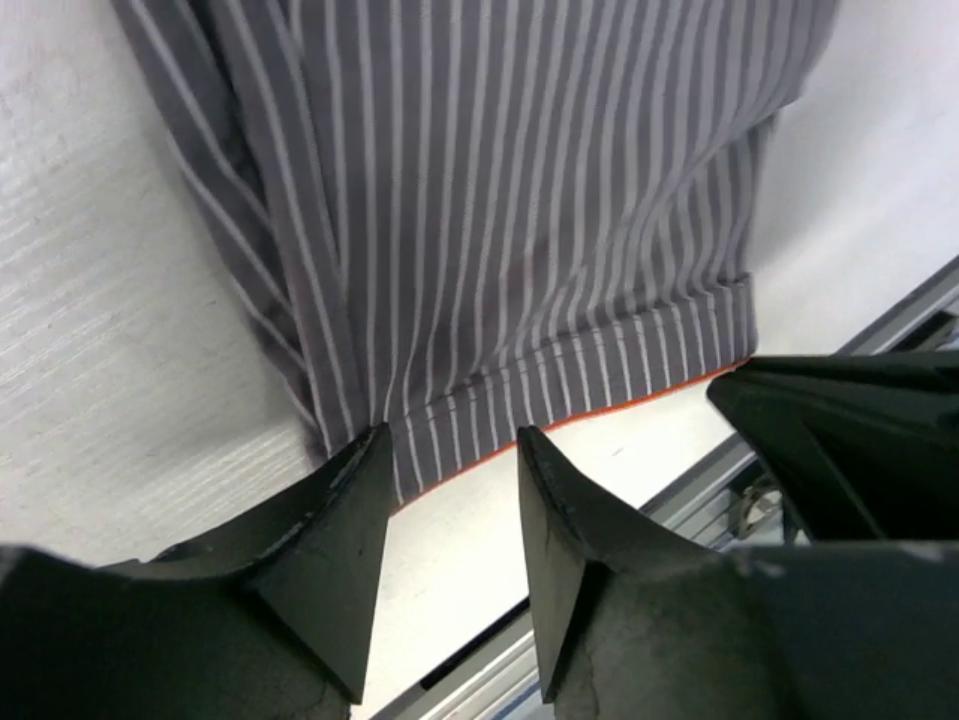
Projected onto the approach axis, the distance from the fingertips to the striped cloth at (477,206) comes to 31 mm.
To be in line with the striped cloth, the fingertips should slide 5 mm to the right.
